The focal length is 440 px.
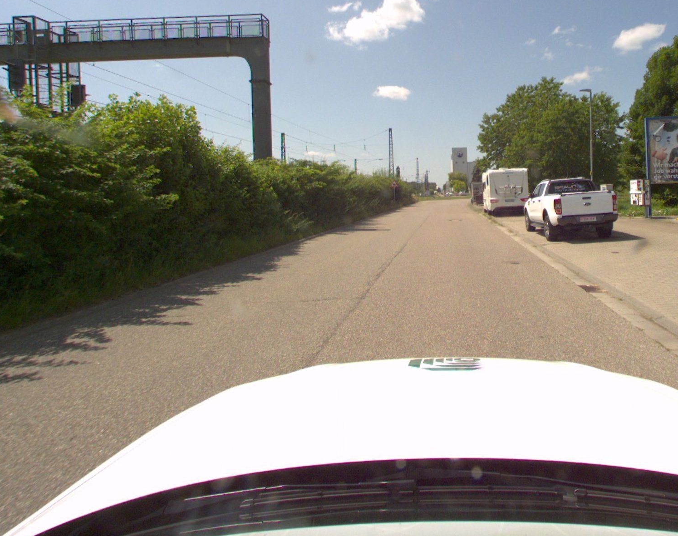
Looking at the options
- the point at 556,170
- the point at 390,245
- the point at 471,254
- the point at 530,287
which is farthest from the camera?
the point at 556,170

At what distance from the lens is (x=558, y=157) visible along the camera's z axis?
27.4 m

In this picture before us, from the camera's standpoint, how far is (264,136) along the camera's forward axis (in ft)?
66.4

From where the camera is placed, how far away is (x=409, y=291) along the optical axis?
22.5ft

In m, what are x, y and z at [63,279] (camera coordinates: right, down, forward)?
(-3.54, 0.07, 6.99)

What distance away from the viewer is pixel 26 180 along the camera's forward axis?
645 cm

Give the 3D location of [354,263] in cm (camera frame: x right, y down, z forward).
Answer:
(41, -12, 994)

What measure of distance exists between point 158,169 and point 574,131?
27.1 m

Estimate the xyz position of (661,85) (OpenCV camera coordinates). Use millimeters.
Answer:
(18204, -9929, 20486)

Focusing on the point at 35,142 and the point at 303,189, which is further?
the point at 303,189

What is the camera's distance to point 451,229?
17402 millimetres

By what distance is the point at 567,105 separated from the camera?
2716 cm

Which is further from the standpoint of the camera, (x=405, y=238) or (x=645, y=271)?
(x=405, y=238)

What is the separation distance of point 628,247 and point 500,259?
10.6 ft

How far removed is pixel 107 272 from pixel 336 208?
50.5ft

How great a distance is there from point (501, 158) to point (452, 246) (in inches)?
927

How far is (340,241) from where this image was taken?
1454cm

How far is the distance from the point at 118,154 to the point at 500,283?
7.24 metres

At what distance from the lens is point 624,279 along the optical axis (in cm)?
648

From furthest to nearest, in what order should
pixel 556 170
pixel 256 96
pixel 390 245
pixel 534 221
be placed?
pixel 556 170
pixel 256 96
pixel 534 221
pixel 390 245

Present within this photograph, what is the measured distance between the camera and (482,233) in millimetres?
15141

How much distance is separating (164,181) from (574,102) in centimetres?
3001
